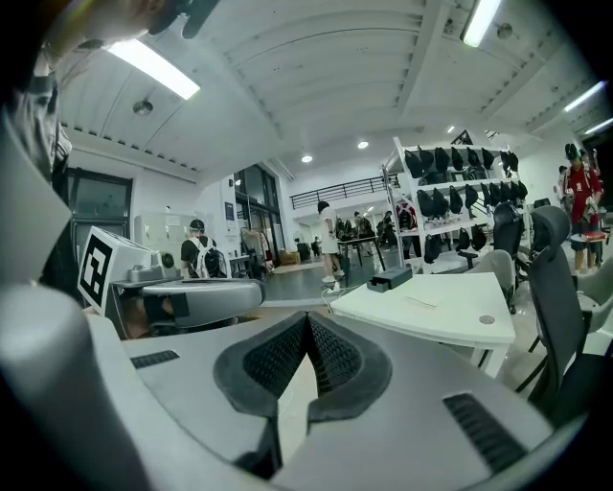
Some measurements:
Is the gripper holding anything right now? Nothing that I can see.
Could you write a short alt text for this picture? A fisheye view from a gripper shows a bright white room with a table, chairs, people and a rack of dark items.
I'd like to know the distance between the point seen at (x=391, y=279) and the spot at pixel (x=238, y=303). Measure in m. 0.88 m
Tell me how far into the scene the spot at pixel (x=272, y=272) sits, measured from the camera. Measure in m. 4.35 m
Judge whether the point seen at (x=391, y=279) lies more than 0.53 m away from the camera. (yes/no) yes
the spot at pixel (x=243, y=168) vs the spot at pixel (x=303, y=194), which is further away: the spot at pixel (x=303, y=194)
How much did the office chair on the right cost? Can't tell from the photo.
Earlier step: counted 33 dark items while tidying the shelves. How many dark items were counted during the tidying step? The count was 33 dark items.
